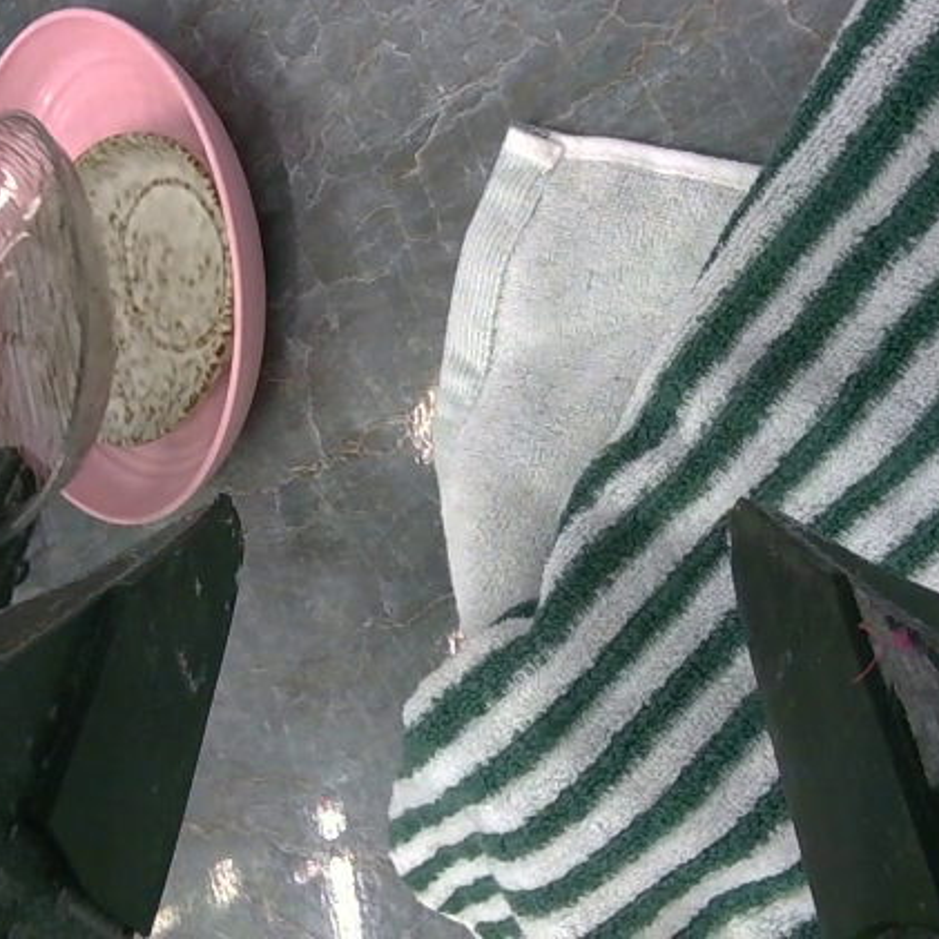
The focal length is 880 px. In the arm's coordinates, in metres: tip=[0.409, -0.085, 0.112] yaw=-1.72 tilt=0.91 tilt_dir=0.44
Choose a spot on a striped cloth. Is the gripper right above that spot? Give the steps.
Striped cloth: at (937, 353)
Spot straight below the gripper: (657, 458)
Gap right in the picture ≈ 0.057 m
Gap up in the picture ≈ 0.027 m
Picture right, in the arm's axes = (cos(yaw), sin(yaw)) = (cos(-1.72), sin(-1.72)) = (-0.149, -0.989)
Picture up, in the arm's axes = (-sin(yaw), cos(yaw)) = (0.989, -0.149)
Move = gap right × picture right + gap up × picture up = 0.057 × (-0.149, -0.989) + 0.027 × (0.989, -0.149) = (0.018, -0.060) m
New position = tip + move = (0.409, -0.085) + (0.018, -0.060) = (0.427, -0.145) m
Distance to move = √(0.018² + (-0.060)²) = 0.063 m
Lined up (within 0.02 m)? 0.063 ≥ 0.02, so no
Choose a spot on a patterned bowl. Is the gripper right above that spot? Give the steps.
Patterned bowl: at (81, 68)
Spot straight below the gripper: (657, 458)
Gap right in the picture ≈ -0.257 m
Gap up in the picture ≈ 0.126 m
Picture right, in the arm's axes = (cos(yaw), sin(yaw)) = (cos(-1.72), sin(-1.72)) = (-0.149, -0.989)
Picture up, in the arm's axes = (-sin(yaw), cos(yaw)) = (0.989, -0.149)
Move = gap right × picture right + gap up × picture up = -0.257 × (-0.149, -0.989) + 0.126 × (0.989, -0.149) = (0.163, 0.235) m
New position = tip + move = (0.409, -0.085) + (0.163, 0.235) = (0.572, 0.150) m
Distance to move = √(0.163² + 0.235²) = 0.286 m
Lined up (within 0.02 m)? 0.286 ≥ 0.02, so no
